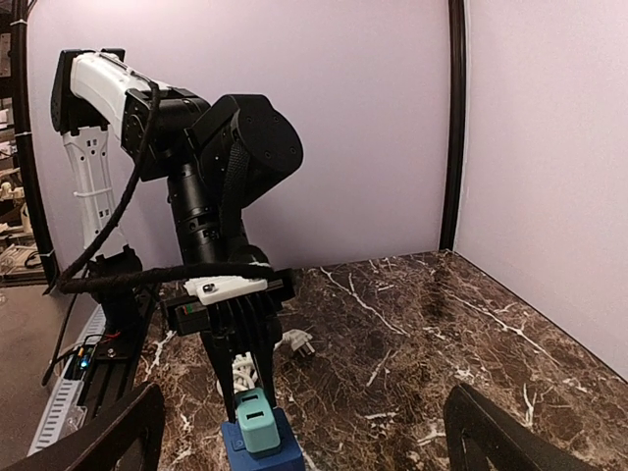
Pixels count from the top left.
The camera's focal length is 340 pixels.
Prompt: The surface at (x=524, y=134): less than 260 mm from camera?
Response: no

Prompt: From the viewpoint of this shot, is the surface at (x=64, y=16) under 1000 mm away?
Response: yes

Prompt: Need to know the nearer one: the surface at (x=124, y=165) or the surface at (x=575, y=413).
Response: surface at (x=575, y=413)

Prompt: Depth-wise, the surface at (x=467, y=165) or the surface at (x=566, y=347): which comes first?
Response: surface at (x=566, y=347)

